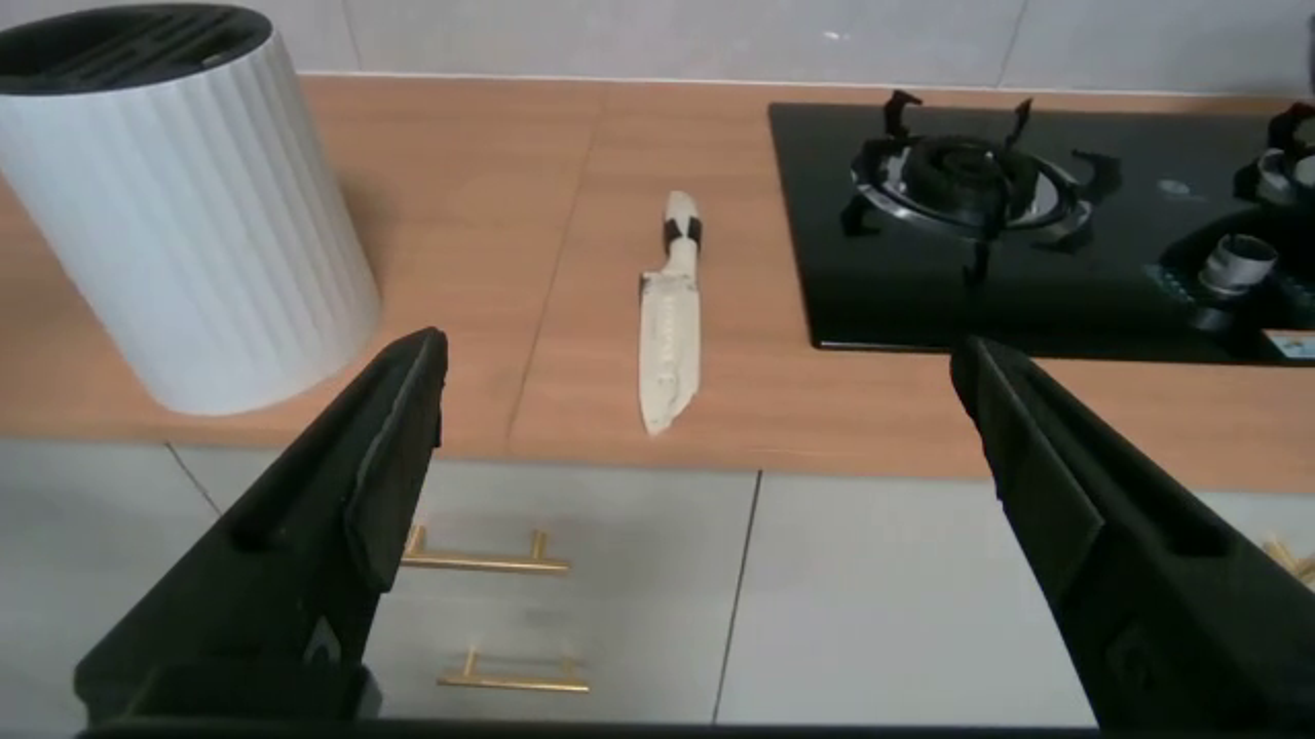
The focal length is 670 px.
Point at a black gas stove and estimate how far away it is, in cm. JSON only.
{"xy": [1048, 185], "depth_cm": 65.0}
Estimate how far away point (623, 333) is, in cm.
49.1
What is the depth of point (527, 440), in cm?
42.1
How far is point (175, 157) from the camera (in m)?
0.320
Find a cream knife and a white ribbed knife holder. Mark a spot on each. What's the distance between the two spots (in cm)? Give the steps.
Cream knife: at (674, 310), depth ~ 49.1 cm
White ribbed knife holder: at (185, 206), depth ~ 33.4 cm
Offset across the image ~ 25.3 cm
Depth offset = 49.1 - 33.4 = 15.7 cm
Straight-line distance = sqrt(offset across the image**2 + depth offset**2) = sqrt(25.3**2 + 15.7**2) = 29.8 cm
